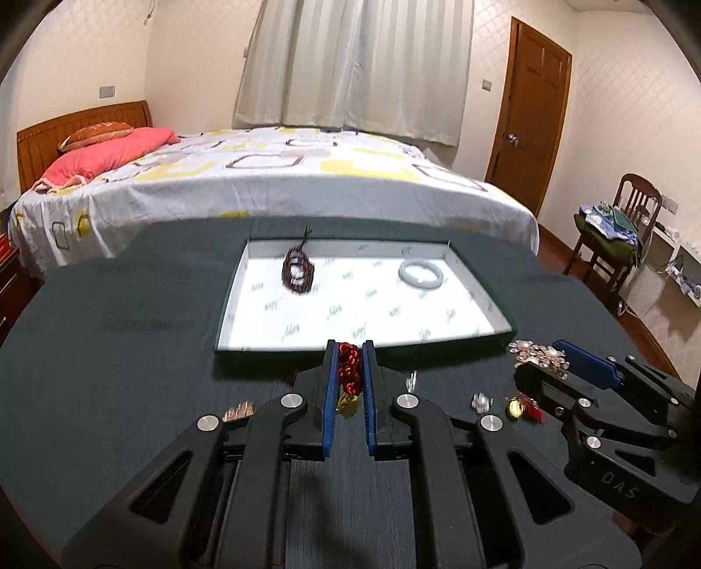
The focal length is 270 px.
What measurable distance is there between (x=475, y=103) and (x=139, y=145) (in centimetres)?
228.1

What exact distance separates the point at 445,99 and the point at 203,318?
2072mm

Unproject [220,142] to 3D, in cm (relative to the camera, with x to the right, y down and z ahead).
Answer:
(-63.3, -68.0, 107.3)

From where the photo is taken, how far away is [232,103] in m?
1.513

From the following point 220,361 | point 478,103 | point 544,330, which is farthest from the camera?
point 478,103

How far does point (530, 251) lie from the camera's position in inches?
23.78

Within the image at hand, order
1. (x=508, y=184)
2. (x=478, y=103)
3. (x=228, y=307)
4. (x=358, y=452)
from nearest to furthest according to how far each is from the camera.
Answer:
(x=358, y=452), (x=228, y=307), (x=478, y=103), (x=508, y=184)

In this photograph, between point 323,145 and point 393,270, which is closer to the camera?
point 393,270

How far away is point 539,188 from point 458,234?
2.349 meters

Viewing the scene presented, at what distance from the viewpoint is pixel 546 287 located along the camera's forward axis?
1.383ft

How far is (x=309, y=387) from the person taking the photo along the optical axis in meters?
0.088

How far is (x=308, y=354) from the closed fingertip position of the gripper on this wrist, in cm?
10.5

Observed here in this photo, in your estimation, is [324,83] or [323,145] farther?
[324,83]

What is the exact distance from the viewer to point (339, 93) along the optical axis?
1.493 m

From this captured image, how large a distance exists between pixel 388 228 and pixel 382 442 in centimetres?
52.4

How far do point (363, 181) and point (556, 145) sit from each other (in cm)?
255.9

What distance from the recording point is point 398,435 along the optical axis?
6.6cm

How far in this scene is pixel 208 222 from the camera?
0.519 metres

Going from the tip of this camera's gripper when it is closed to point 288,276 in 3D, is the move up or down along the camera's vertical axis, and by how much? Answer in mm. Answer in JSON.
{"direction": "up", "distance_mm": 43}

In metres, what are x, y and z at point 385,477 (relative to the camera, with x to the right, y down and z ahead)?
(0.027, 0.151, 0.168)

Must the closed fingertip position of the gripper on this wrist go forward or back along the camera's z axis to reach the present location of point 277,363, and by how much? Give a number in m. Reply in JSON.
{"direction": "forward", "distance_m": 0.097}

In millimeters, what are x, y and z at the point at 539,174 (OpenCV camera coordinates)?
(1811, -1037, 1985)

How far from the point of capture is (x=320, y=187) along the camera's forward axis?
57.3 cm

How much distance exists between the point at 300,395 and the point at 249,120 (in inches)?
79.25

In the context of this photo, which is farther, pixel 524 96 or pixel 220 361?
pixel 524 96

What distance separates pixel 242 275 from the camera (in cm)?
34.3

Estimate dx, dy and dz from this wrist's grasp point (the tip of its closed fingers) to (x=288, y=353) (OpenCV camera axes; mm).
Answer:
(-53, 26, 90)
